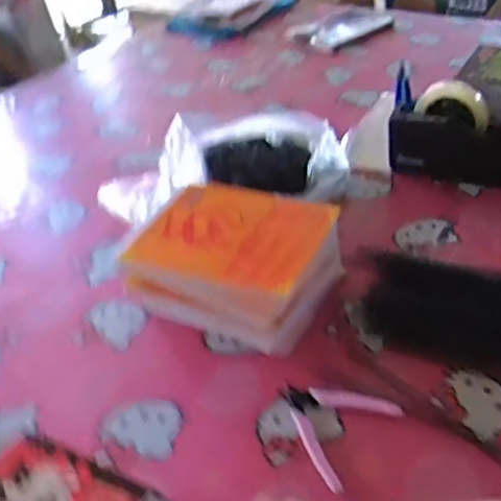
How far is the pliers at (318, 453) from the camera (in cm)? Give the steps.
Opposite edges: (289, 413), (404, 413)
Real size parallel to the image plane ≈ 11.0 cm
Size in the image = 404 - 289 = 115 px
Focal length ≈ 600 px
Depth = focal length * real size / size in the image = 600 * 11.0 / 115 = 57.4 cm
